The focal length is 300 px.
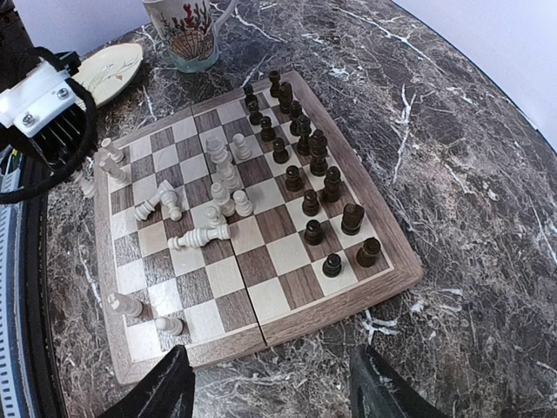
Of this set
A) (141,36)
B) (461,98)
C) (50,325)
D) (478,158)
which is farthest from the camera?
(141,36)

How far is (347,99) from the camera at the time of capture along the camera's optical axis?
361 millimetres

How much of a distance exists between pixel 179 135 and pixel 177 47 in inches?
6.24

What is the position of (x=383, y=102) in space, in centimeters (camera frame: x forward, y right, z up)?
(35.4, 14.8, 14.0)

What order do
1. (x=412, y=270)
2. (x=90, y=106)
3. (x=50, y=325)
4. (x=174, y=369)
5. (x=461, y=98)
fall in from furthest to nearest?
(x=461, y=98), (x=50, y=325), (x=412, y=270), (x=90, y=106), (x=174, y=369)

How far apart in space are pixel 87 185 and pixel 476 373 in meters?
0.493

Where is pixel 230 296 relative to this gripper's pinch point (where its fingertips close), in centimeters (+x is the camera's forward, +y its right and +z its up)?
(14.7, -3.4, -2.0)

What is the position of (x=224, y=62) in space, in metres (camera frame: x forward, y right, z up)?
(0.429, -0.071, 0.233)

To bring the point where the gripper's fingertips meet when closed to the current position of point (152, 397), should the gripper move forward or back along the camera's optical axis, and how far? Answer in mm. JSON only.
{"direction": "back", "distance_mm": 32}

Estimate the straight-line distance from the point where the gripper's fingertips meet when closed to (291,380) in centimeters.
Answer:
16.4

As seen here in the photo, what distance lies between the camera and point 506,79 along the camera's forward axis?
0.352m

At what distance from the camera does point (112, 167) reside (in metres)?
0.292

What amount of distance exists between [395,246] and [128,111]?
16.09 inches

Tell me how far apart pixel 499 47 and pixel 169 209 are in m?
0.546

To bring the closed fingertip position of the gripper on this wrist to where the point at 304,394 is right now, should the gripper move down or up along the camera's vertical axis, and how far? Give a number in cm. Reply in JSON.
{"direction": "down", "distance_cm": 10.4}

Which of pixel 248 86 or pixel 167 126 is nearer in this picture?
pixel 248 86

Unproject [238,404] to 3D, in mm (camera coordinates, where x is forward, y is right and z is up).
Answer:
(221, -27, -169)

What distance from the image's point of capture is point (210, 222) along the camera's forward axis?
267 millimetres

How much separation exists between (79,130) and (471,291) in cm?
34.0

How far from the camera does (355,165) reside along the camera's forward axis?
282 mm

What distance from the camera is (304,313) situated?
227 mm

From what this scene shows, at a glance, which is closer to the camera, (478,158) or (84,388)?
(84,388)

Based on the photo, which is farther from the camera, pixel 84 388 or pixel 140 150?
pixel 140 150

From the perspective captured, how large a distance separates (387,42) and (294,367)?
1.594 ft

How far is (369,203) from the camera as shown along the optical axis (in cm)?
26.2

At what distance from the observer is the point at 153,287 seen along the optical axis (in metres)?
0.252

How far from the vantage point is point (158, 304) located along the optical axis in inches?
9.62
